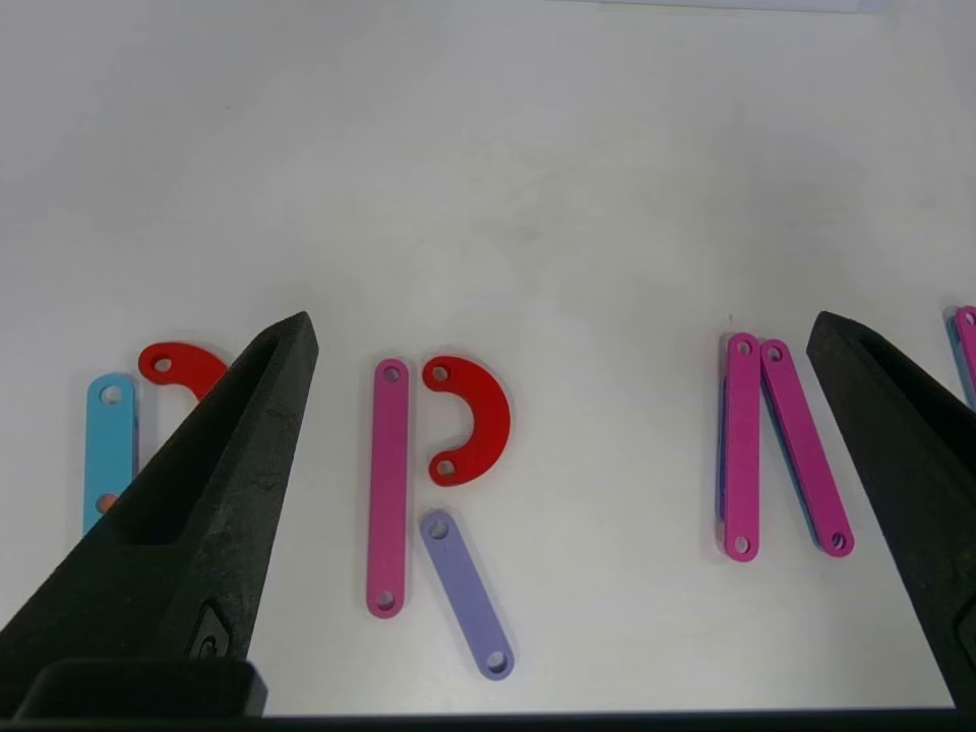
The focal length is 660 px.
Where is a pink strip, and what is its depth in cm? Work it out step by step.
Pixel: (389, 443)
Opposite edges: (384, 617), (394, 359)
Span in the image = sqrt((394 - 384)^2 + (617 - 359)^2) = 258 px
True span ≈ 12.9 cm
Distance = focal length * true span / span in the image = 660 * 12.9 / 258 = 33.0 cm
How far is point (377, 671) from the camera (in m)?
0.315
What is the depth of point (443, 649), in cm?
32.4
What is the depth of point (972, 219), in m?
0.463
